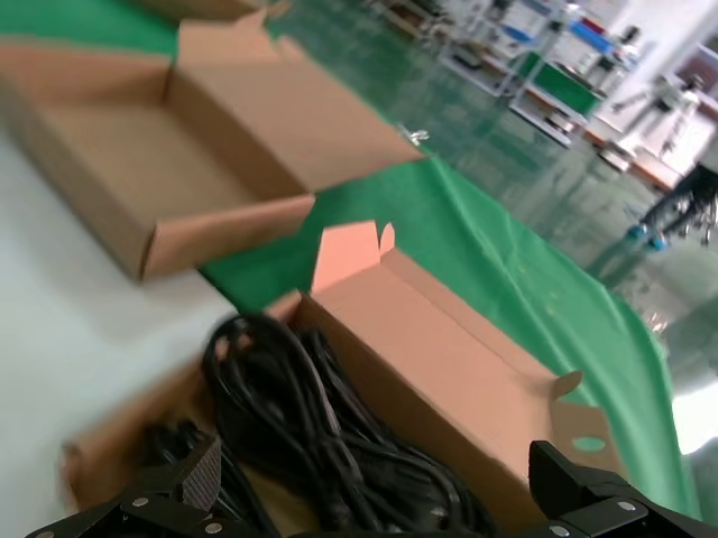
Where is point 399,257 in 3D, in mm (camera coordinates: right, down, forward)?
(46, -16, 525)

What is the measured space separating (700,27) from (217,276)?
5803mm

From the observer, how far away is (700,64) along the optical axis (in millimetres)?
4372

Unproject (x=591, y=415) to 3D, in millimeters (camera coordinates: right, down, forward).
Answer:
(216, 135, 408)

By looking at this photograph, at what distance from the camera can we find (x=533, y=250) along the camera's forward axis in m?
0.754

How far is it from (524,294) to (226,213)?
0.441 meters

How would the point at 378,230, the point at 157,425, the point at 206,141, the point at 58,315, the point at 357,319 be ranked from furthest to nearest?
the point at 378,230
the point at 206,141
the point at 357,319
the point at 58,315
the point at 157,425

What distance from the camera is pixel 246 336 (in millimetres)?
276

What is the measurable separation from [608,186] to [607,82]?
3.368 ft

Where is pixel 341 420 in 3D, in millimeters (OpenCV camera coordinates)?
(-13, 100, 291)

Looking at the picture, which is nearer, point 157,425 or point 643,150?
point 157,425

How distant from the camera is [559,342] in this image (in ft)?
1.872

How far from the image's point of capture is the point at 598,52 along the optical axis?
421.3 cm

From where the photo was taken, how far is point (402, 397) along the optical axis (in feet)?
1.063

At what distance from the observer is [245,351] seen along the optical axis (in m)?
0.277

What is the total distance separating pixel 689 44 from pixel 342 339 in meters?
5.754

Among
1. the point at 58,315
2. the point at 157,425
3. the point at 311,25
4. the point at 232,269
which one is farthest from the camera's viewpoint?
the point at 311,25

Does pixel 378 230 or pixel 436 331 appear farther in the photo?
pixel 378 230

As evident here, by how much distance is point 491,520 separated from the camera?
1.025ft

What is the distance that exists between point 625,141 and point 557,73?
1000 millimetres

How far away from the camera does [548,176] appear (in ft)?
12.294

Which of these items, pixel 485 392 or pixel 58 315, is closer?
pixel 58 315

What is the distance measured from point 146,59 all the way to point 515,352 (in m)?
0.511
